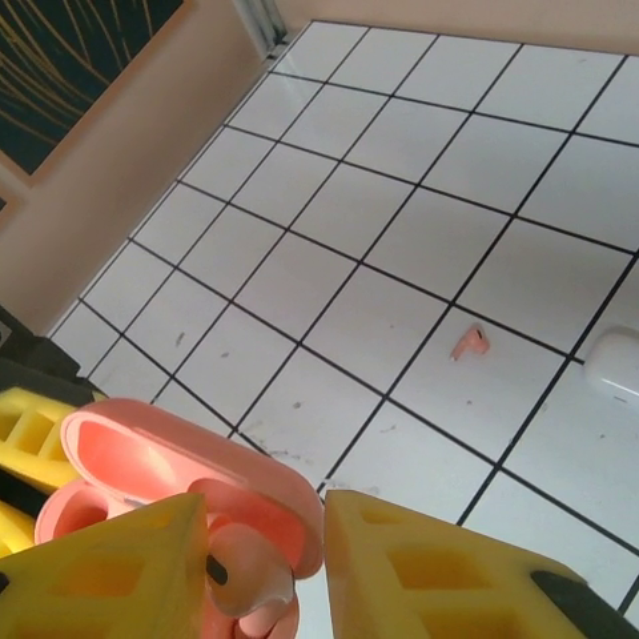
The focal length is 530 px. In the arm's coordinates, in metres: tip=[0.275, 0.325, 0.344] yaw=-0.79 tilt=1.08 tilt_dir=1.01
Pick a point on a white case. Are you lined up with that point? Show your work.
White case: at (631, 369)
Going straight down, the gripper lands at: (275, 523)
Error right in the picture ≈ 0.141 m
Error up in the picture ≈ 0.144 m
Picture right, in the arm's axes = (cos(yaw), sin(yaw)) = (cos(-0.79), sin(-0.79)) = (0.704, -0.710)
Picture up, in the arm's axes = (-sin(yaw), cos(yaw)) = (0.710, 0.704)
Move = error right × picture right + error up × picture up = 0.141 × (0.704, -0.710) + 0.144 × (0.710, 0.704) = (0.202, 0.001) m
Goal = tip + move = (0.275, 0.325) + (0.202, 0.001) = (0.477, 0.326) m
Length of the move = √(0.202² + 0.001²) = 0.202 m
Lined up (within 0.02 m)? 0.202 ≥ 0.02, so no
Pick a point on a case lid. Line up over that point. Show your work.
Case lid: at (164, 459)
Going straight down, the gripper lands at: (275, 523)
Error right in the picture ≈ -0.021 m
Error up in the picture ≈ 0.013 m
Picture right, in the arm's axes = (cos(yaw), sin(yaw)) = (cos(-0.79), sin(-0.79)) = (0.704, -0.710)
Picture up, in the arm's axes = (-sin(yaw), cos(yaw)) = (0.710, 0.704)
Move = error right × picture right + error up × picture up = -0.021 × (0.704, -0.710) + 0.013 × (0.710, 0.704) = (-0.006, 0.024) m
Goal = tip + move = (0.275, 0.325) + (-0.006, 0.024) = (0.269, 0.349) m
Length of the move = √((-0.006)² + 0.024²) = 0.025 m
Lined up before the move (within 0.02 m)? 0.025 ≥ 0.02, so no
